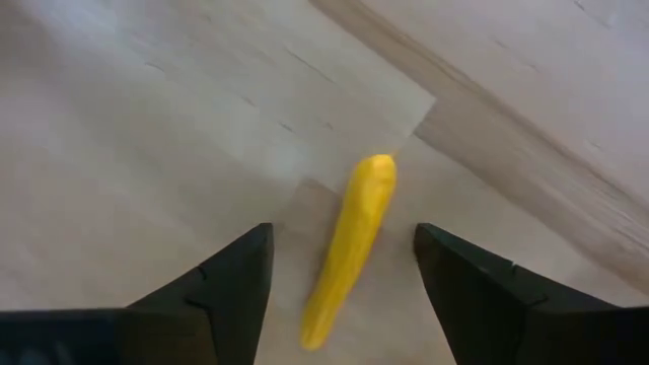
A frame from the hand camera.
How far apart are the fingertips and the yellow fruit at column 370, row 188, in centimeters? Answer in JSON. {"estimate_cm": 2.3}
